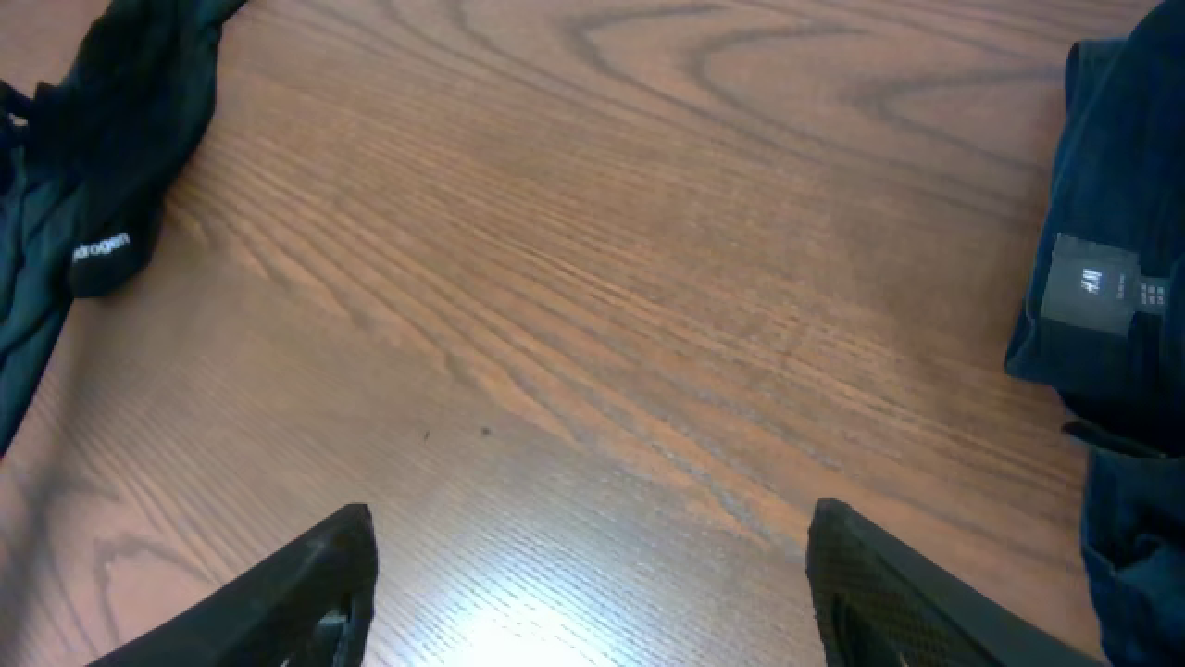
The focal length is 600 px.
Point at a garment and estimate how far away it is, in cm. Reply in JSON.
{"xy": [1097, 345], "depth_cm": 23.0}
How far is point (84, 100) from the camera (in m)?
0.50
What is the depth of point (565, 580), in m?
0.31
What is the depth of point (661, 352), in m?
0.33
